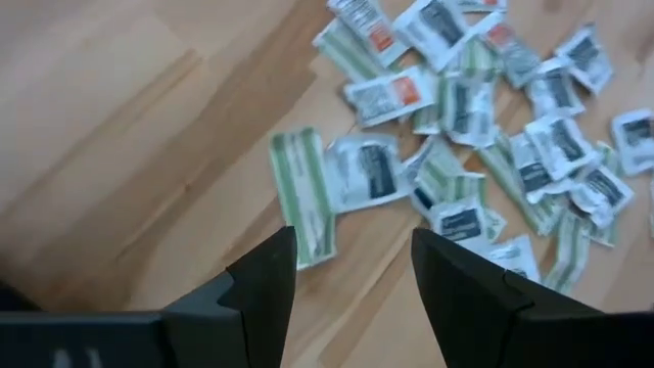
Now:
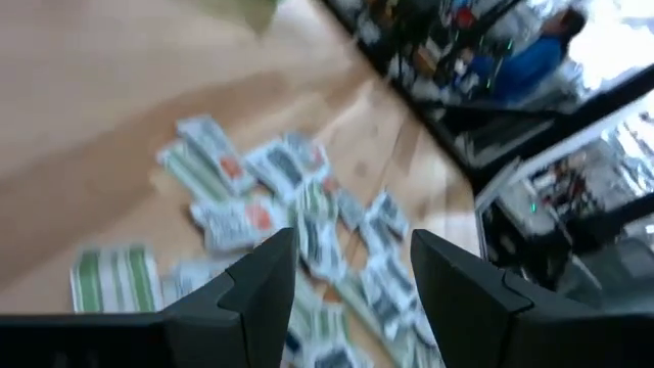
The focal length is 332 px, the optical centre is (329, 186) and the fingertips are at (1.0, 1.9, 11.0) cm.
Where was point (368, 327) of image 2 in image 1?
[508, 191]
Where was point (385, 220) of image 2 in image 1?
[571, 71]
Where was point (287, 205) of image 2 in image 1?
[438, 73]
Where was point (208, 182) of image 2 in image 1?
[359, 59]
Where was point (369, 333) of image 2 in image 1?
[508, 196]
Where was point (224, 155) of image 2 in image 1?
[374, 26]
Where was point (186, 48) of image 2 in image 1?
out of view
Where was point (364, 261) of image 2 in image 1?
[521, 125]
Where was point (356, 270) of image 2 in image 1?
[507, 136]
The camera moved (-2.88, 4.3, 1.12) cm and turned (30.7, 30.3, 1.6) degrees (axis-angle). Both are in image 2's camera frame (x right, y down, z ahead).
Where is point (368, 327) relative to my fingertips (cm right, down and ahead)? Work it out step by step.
In image 1: (508, 191)
Lens distortion: small
With the camera's turn undone = (508, 191) rotated by (-30.7, -30.3, -1.6) degrees = (328, 377)
Shift in y = 377 - 327 = 50 px
Pixels from centre = 377 - 186 = 191 px
Depth = (focal length * move down - pixels from centre * move ahead) / shift = (332 * 4.3 - 191 * 1.12) / 50 = (1427.6 - 213.92) / 50 = 1213.68 / 50 = 24.3 cm
Right of the camera = (x - centre x) * depth / focal length = (368 - 329) * 24.3 / 332 = 2.9 cm
Down from the camera = (y - centre y) * depth / focal length = (327 - 186) * 24.3 / 332 = 10.3 cm
From the fingertips = (right, down, depth) - fingertips = (2.9, 10.3, 24.3) - (1.0, 1.9, 11.0) = (1.9, 8.4, 13.3) cm
Between the fingers? no
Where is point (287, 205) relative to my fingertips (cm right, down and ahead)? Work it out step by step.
In image 1: (438, 73)
Lens distortion: small
With the camera's turn undone = (438, 73) rotated by (-30.7, -30.3, -1.6) degrees = (252, 260)
Shift in y = 260 - 205 = 55 px
Pixels from centre = 260 - 186 = 74 px
Depth = (focal length * move down - pixels from centre * move ahead) / shift = (332 * 4.3 - 74 * 1.12) / 55 = (1427.6 - 82.88) / 55 = 1344.72 / 55 = 24.4 cm
Right of the camera = (x - centre x) * depth / focal length = (287 - 329) * 24.4 / 332 = -3.1 cm
Down from the camera = (y - centre y) * depth / focal length = (205 - 186) * 24.4 / 332 = 1.4 cm
From the fingertips = (right, down, depth) - fingertips = (-3.1, 1.4, 24.4) - (1.0, 1.9, 11.0) = (-4.1, -0.5, 13.4) cm
Between the fingers? no
